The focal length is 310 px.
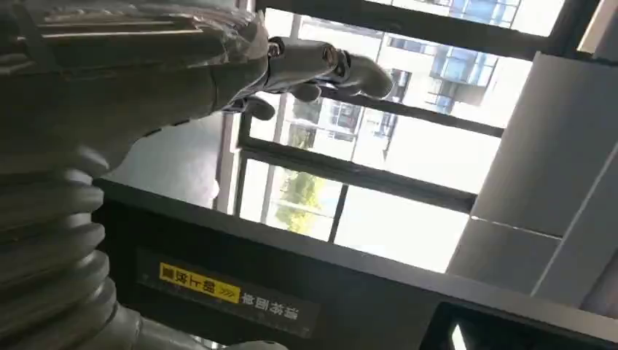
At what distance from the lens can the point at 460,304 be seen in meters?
0.276

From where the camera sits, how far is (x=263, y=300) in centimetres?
32.0

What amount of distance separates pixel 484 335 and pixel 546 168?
2034mm

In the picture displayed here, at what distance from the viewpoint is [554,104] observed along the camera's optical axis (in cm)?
176.6

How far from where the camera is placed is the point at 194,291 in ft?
1.104

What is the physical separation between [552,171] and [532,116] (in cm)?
36.1

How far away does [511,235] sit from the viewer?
203.7 centimetres

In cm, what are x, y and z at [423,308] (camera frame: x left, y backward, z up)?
(-10.1, -28.4, -12.1)

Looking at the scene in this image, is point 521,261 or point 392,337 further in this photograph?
point 521,261

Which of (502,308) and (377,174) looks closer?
(502,308)

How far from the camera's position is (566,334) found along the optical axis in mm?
266

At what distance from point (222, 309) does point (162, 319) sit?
0.279ft

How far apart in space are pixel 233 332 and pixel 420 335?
19.7 cm

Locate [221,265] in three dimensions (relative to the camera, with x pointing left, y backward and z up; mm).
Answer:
(93, -319, -91)

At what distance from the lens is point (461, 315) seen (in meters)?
0.279

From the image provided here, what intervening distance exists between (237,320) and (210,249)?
0.087 m

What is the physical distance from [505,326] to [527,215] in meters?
2.083

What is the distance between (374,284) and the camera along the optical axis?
11.34 inches

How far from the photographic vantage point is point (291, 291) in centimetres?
30.9

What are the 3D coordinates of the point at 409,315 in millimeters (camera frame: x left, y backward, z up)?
(-90, -289, -129)
